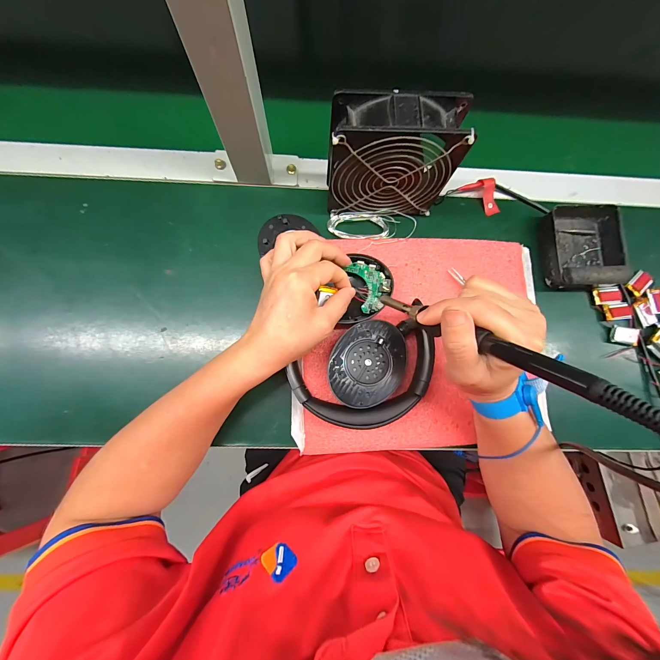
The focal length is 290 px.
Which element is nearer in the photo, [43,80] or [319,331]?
[319,331]

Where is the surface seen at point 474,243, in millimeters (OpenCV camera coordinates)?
(170, -102, 346)

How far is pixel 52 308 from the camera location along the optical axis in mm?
315

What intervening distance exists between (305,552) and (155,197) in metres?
0.40

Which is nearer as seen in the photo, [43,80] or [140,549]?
[140,549]

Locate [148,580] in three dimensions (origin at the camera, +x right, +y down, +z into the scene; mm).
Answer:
(-132, 182, 214)

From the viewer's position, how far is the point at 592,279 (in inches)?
12.58

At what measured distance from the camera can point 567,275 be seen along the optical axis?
0.32 meters

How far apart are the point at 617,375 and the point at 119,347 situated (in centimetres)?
57.1

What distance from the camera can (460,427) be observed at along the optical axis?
31.2cm

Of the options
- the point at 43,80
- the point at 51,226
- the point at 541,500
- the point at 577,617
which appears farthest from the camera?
the point at 43,80

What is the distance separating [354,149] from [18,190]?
385mm

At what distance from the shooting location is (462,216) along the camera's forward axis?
0.36 meters

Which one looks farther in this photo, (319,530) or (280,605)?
(319,530)

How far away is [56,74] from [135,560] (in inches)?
50.64

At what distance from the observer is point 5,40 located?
74.7 centimetres

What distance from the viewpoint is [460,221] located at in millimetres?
365

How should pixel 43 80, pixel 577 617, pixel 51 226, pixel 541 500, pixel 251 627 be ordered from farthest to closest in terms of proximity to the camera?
pixel 43 80, pixel 51 226, pixel 541 500, pixel 577 617, pixel 251 627

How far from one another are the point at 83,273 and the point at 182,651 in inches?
13.79

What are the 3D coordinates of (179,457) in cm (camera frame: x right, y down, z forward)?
(-13.0, 11.0, 25.3)

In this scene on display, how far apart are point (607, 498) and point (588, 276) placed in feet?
1.35

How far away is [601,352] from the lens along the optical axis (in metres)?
0.35

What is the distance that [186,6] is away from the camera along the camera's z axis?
18.7cm
